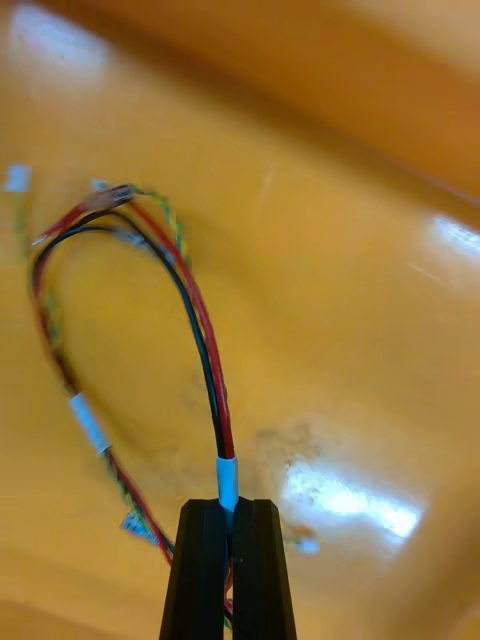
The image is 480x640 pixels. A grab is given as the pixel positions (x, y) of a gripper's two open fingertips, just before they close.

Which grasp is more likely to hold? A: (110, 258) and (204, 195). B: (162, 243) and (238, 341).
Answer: B

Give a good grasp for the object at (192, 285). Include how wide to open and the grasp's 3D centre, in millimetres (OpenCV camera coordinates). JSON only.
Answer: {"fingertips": [[155, 318], [246, 261]], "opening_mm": 38, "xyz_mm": [-11, -10, 135]}

